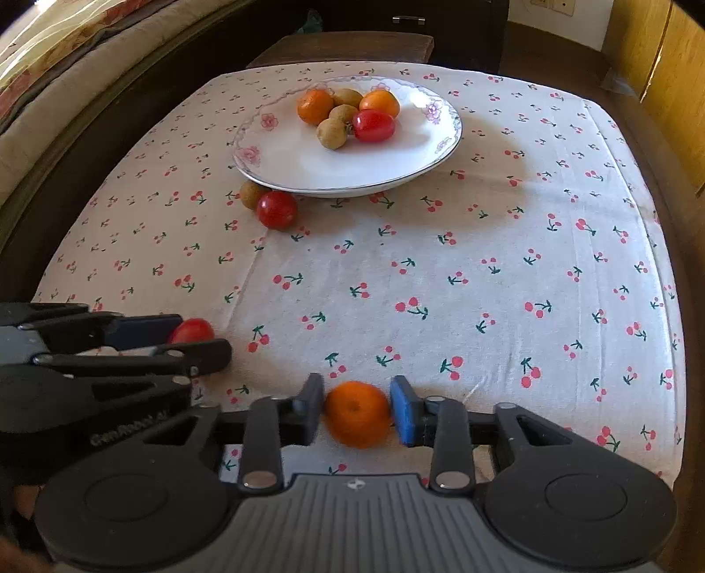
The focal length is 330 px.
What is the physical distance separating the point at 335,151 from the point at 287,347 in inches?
6.60

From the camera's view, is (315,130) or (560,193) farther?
(315,130)

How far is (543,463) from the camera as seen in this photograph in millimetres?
56

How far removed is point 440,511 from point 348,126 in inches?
10.47

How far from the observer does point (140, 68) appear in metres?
0.310

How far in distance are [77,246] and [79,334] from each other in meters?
0.204

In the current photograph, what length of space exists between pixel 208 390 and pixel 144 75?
47.2 centimetres

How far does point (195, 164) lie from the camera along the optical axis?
10.90 inches

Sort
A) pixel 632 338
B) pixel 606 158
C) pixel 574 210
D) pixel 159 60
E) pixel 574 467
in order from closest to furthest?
pixel 574 467
pixel 632 338
pixel 574 210
pixel 606 158
pixel 159 60

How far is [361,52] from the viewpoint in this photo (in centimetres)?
37.3

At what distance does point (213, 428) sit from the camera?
75mm

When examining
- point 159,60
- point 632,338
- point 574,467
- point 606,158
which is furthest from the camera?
point 159,60

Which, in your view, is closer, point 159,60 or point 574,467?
point 574,467

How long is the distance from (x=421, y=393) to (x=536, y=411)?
0.219 feet

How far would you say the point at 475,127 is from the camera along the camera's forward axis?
267 millimetres

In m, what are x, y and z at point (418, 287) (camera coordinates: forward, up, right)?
(0.197, 0.011, 0.038)

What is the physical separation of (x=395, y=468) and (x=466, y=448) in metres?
0.097

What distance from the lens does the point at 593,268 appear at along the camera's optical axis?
187mm

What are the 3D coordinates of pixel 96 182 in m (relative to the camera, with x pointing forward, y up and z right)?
(0.298, 0.157, -0.331)

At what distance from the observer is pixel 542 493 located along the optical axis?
1.85 inches

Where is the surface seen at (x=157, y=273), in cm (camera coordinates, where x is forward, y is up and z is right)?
(22.2, 2.6, -15.6)

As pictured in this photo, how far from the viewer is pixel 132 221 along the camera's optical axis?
250 mm
